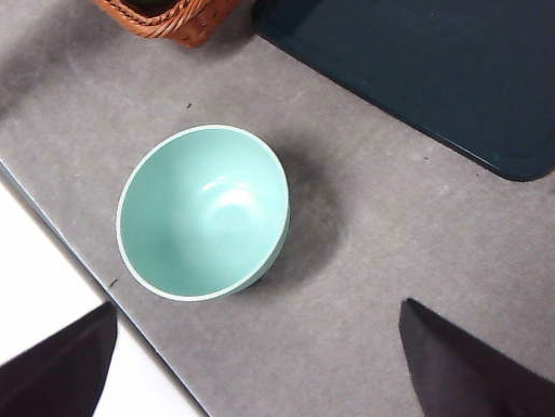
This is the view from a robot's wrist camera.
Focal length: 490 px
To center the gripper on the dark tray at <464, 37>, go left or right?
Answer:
Right.
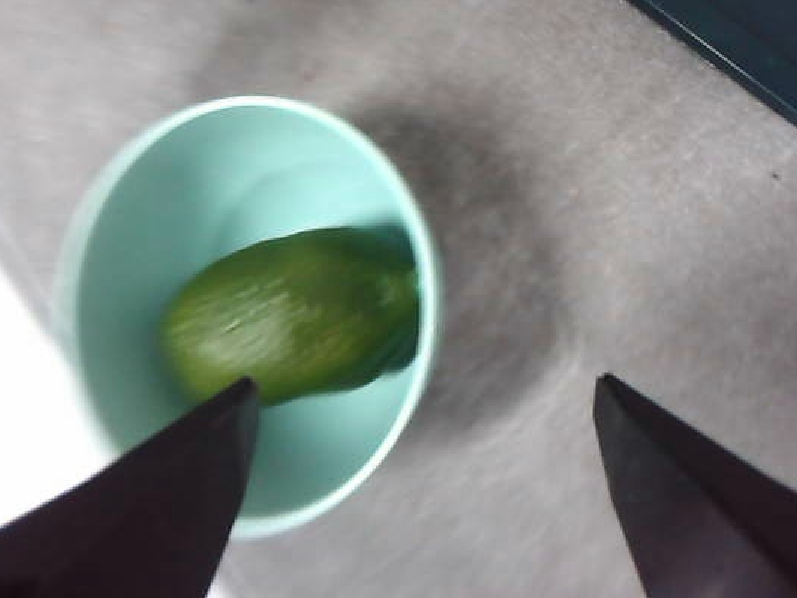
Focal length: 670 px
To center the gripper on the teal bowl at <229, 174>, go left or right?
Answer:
Left.
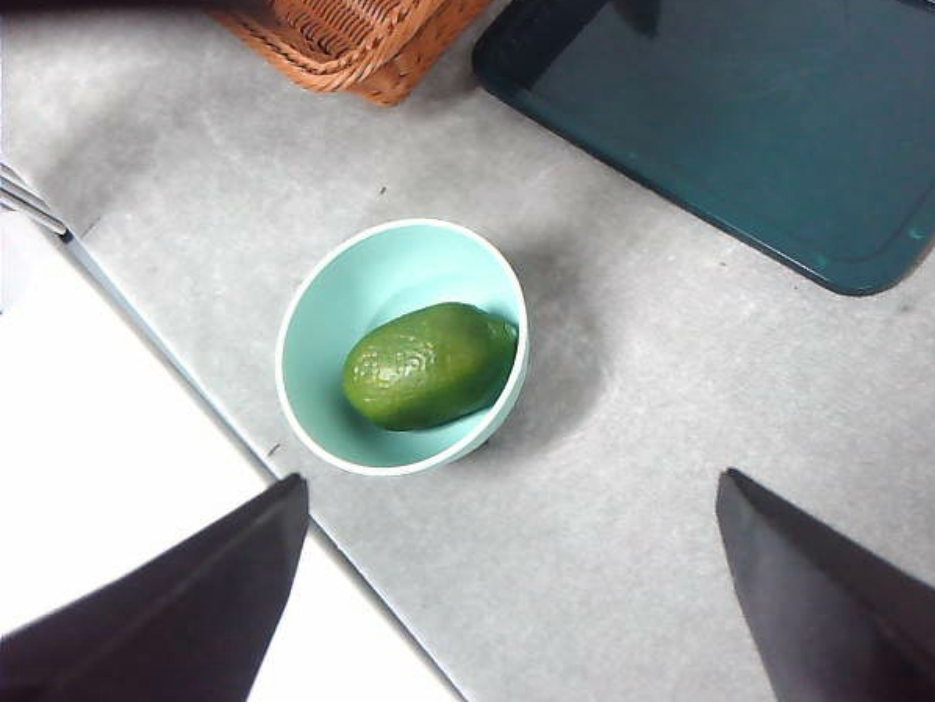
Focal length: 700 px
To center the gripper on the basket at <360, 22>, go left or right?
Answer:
Left.
